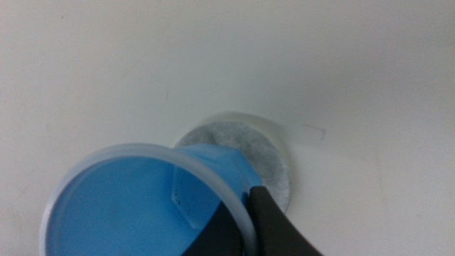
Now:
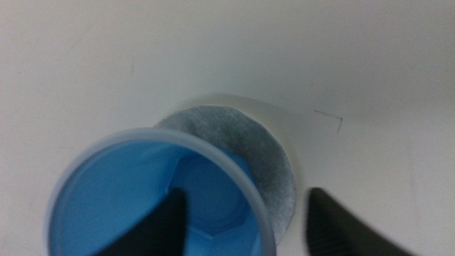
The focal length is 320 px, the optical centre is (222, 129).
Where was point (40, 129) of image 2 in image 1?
[94, 140]
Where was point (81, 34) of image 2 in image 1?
[128, 68]
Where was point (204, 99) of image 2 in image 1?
[221, 116]
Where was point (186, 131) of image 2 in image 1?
[207, 140]
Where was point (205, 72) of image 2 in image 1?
[222, 96]
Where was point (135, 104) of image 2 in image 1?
[168, 121]
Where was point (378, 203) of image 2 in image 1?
[353, 193]
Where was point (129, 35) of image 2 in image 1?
[164, 69]
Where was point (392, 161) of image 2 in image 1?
[363, 161]
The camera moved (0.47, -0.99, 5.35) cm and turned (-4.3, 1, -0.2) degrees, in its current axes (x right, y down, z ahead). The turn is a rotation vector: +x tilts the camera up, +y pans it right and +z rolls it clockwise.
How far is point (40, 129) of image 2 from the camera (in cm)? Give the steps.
In image 1: (94, 140)
Lens distortion: small
With the camera's turn undone = (94, 140) rotated by (4.3, -1, 0.2) degrees = (87, 116)
Parallax in x = 87 − 40 = 47 px
Pixels from centre = 87 − 222 = -135 px
Depth = (focal length × move right − pixels from centre × move ahead) / parallax = (320 × 0.47 − (-135) × 5.35) / 47 = (150.4 − (-722.25)) / 47 = 872.65 / 47 = 18.6 cm
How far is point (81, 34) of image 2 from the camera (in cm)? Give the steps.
In image 1: (128, 68)
Lens distortion: small
With the camera's turn undone = (128, 68) rotated by (4.3, -1, 0.2) degrees = (120, 42)
Parallax in x = 120 − 81 = 39 px
Pixels from centre = 120 − 222 = -102 px
Depth = (focal length × move right − pixels from centre × move ahead) / parallax = (320 × 0.47 − (-102) × 5.35) / 39 = (150.4 − (-545.7)) / 39 = 696.1 / 39 = 17.8 cm
